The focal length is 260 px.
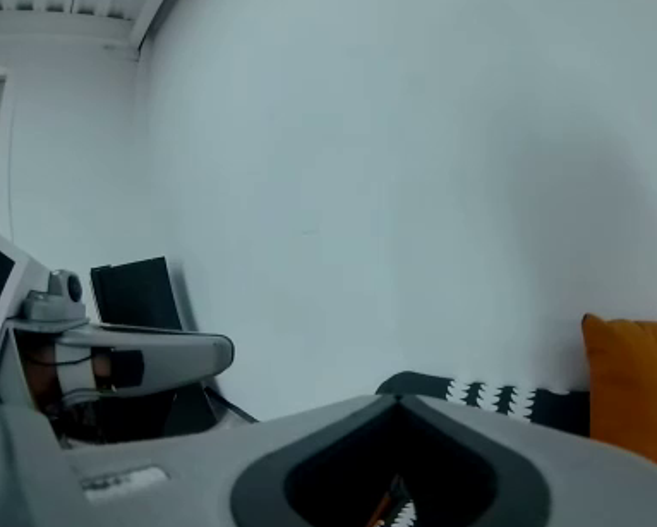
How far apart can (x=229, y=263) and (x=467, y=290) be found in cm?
90.6

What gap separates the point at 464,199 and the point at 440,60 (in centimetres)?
28.4

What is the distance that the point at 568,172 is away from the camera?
28.8cm

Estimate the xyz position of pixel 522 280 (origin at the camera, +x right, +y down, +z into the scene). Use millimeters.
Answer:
(336, 31, 371)

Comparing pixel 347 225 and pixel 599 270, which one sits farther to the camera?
pixel 347 225

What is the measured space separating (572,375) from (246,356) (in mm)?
1165

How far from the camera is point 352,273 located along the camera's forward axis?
2.086 feet

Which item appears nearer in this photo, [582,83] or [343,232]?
[582,83]

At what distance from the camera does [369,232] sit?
57.9 centimetres

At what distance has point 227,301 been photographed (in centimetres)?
113.6

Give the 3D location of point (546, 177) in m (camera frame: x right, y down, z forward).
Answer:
(0.347, -0.147, 0.315)

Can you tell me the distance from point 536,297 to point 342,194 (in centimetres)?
47.4

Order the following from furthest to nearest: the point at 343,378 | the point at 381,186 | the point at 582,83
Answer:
the point at 343,378, the point at 381,186, the point at 582,83

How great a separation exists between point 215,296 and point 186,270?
14.84 inches

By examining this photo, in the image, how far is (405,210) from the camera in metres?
0.507

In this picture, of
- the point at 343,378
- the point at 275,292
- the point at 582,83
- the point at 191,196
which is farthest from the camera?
the point at 191,196

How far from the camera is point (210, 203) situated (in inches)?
43.07

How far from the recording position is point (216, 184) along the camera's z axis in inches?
40.52

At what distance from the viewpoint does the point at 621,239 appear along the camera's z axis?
0.241 metres

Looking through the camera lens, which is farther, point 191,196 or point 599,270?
point 191,196

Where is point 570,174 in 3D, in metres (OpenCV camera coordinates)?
(0.376, -0.151, 0.286)

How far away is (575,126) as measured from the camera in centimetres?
26.4

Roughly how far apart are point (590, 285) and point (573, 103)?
313 millimetres
